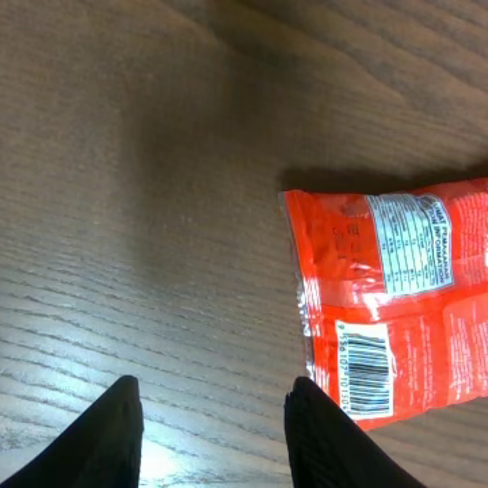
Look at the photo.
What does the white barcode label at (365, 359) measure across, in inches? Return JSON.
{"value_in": 0.9}

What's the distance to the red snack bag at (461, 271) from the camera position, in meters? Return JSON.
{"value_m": 0.179}

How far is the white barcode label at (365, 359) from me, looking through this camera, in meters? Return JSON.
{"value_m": 0.182}

